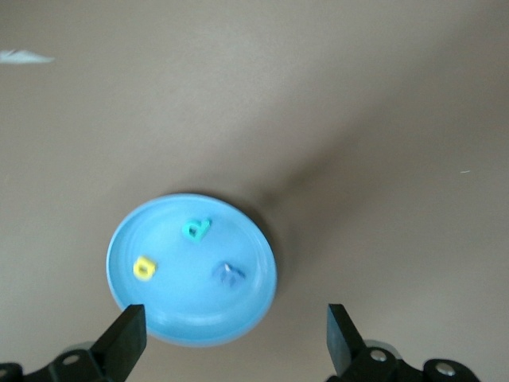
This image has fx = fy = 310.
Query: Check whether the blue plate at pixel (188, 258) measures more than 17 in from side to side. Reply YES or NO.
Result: NO
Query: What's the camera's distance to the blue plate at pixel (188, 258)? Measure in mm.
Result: 380 mm
